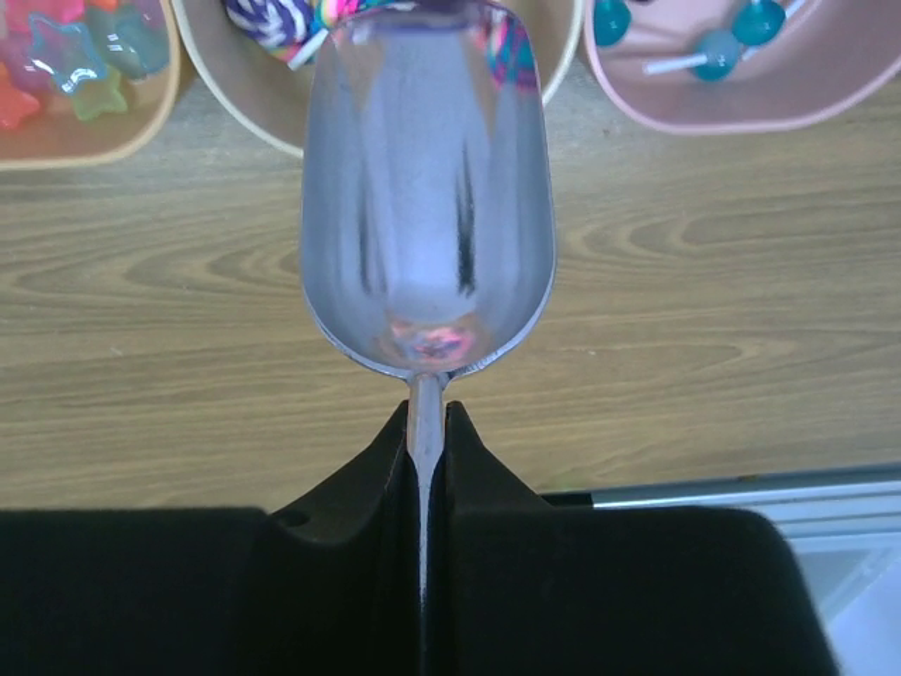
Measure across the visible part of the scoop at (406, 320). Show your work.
True size ≈ 4.3 cm
Edge pixels: (320, 327), (540, 310)
Apparent size = √((540 − 320)² + (327 − 310)²) = 221 px
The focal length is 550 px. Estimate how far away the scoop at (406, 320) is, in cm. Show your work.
Depth = focal length × true size / apparent size = 550 × 4.3 / 221 = 10.7 cm
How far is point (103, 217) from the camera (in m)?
0.213
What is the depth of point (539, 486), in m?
0.356
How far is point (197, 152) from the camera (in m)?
0.199
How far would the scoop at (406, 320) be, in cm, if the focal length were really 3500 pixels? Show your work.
Depth = focal length × true size / apparent size = 3500 × 4.3 / 221 = 68.1 cm
